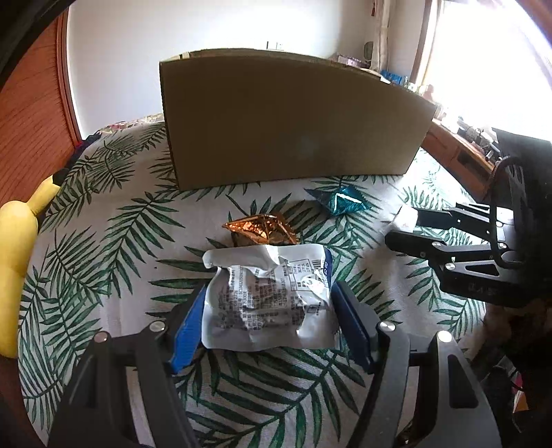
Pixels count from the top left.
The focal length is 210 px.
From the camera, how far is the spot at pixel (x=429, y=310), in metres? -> ~0.132m
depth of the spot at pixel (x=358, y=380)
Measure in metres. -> ~0.099m
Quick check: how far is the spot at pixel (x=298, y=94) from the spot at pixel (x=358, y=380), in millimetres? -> ~206mm
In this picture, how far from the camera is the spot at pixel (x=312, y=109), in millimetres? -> ~155mm
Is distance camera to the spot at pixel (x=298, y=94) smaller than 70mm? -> no
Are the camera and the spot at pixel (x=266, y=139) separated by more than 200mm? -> no
